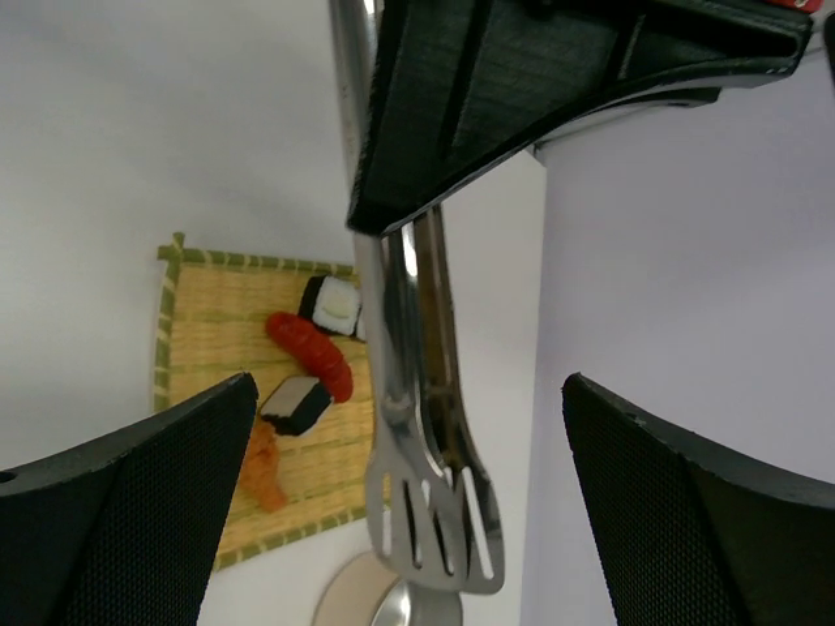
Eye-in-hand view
Prompt: Robot self-check: advance 20 centimeters in gripper direction; still short of the rice roll near (300,401)? (yes/no)
Response: No.

Prompt: Robot self-check: advance 10 centimeters in gripper direction; still short of the food near (294,333)? (yes/no)
Response: Yes.

Prompt: what sideways move puts the gripper in line with the food near (294,333) in centimetres? Leave out the unit. Positive means right.
Response: -8.5

